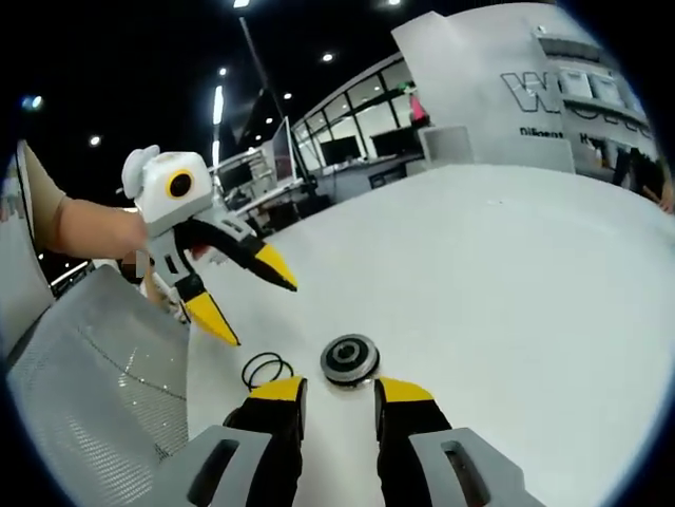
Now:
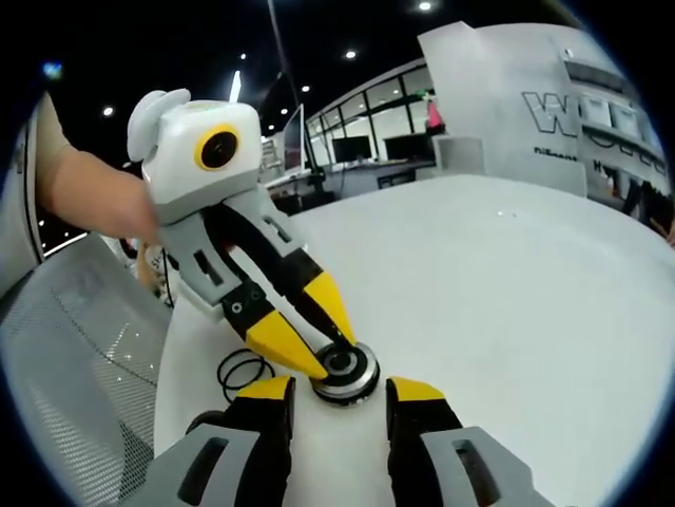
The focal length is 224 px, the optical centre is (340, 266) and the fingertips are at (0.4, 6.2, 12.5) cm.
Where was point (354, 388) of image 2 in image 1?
[358, 372]
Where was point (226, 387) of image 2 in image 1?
[251, 386]
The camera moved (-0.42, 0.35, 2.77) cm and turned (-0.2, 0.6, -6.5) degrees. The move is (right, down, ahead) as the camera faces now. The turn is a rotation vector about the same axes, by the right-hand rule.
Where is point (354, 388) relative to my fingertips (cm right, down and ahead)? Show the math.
Same point in image 1: (358, 372)
Lens distortion: too large to triangulate
Depth by eye ~ 10.7 cm
Right of the camera ~ 0.8 cm
Down from the camera ~ 6.5 cm
Offset = (right, down, depth) - fingertips = (0.8, 6.5, 10.7) - (0.4, 6.2, 12.5) = (0.4, 0.3, -1.8) cm
Is that point where the fingertips would close? yes
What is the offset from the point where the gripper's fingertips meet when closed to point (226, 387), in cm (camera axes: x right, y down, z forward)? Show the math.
Same point in image 1: (251, 386)
Lens distortion: too large to triangulate
Depth by eye ~ 13.7 cm
Right of the camera ~ -8.7 cm
Down from the camera ~ 9.2 cm
Offset = (right, down, depth) - fingertips = (-8.7, 9.2, 13.7) - (0.4, 6.2, 12.5) = (-9.1, 3.0, 1.2) cm
Is that point where the fingertips would close? no
